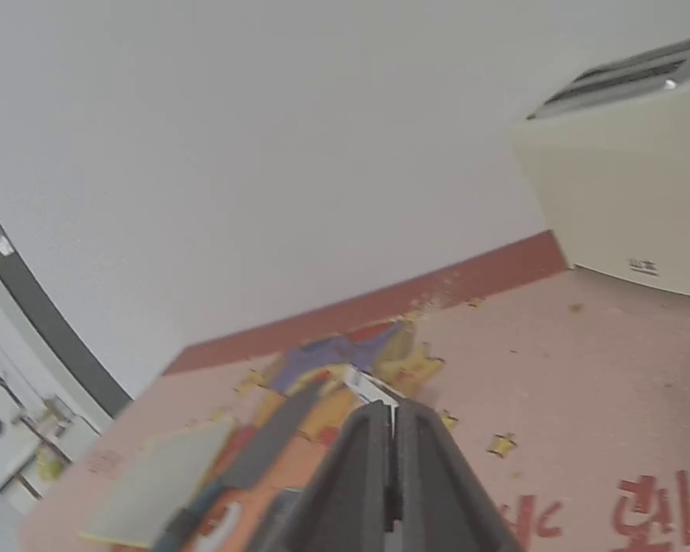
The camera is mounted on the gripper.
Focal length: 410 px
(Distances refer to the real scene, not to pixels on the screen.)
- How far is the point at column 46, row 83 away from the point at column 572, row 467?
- Approximately 0.960 metres.
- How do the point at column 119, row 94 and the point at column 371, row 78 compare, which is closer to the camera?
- The point at column 371, row 78.
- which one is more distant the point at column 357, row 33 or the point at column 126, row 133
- The point at column 126, row 133.
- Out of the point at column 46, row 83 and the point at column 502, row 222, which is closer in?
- The point at column 502, row 222.
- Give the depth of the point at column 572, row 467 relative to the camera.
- Approximately 0.169 metres.
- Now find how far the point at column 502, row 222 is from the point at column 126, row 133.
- Approximately 0.617 metres.
